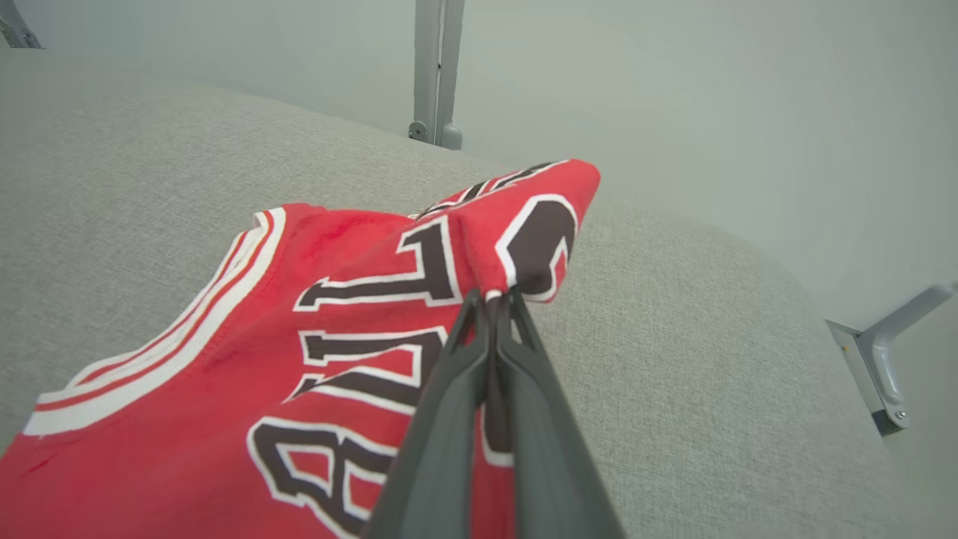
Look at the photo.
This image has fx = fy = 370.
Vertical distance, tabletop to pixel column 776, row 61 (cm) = 11.9
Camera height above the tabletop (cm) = 19.2
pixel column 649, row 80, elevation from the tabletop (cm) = 4.9
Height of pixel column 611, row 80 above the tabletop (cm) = 3.4
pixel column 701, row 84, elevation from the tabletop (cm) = 6.5
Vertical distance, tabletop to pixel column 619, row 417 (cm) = 0.0
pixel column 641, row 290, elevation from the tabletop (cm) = 0.0
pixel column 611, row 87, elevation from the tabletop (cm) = 2.4
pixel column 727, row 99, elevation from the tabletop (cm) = 5.7
